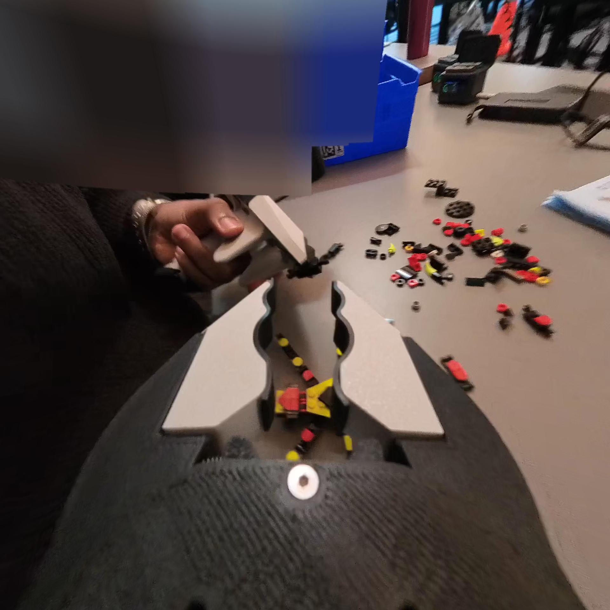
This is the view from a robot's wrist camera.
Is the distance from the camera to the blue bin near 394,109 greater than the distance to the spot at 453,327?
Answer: yep
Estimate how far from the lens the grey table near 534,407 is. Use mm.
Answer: approx. 171mm
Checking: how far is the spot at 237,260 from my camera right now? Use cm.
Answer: approx. 23.4cm
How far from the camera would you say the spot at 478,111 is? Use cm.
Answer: approx. 48.3cm
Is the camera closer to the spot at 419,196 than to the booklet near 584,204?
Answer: nope
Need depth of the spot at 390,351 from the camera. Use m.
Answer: approx. 0.086m
